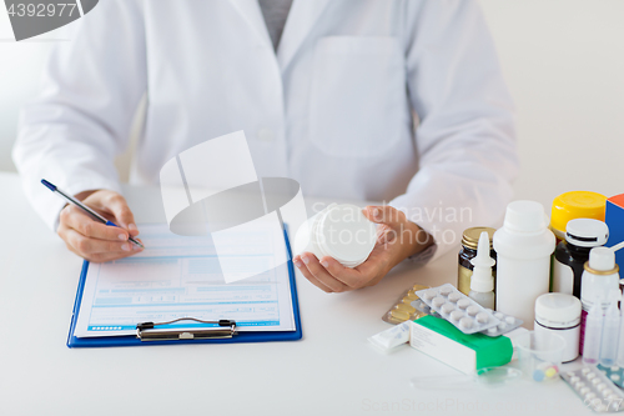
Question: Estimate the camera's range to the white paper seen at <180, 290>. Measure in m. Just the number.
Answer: 0.943

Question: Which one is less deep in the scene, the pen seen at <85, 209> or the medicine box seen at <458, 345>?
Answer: medicine box

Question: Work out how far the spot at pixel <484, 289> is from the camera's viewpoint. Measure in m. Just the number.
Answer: 0.859

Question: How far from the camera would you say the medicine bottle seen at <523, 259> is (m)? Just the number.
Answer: 0.818

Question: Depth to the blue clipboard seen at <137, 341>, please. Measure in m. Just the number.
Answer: 0.865

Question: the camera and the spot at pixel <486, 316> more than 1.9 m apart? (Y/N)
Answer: N

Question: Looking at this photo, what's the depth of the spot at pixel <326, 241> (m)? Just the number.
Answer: 0.886

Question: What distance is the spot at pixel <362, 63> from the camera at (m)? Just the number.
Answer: 1.214

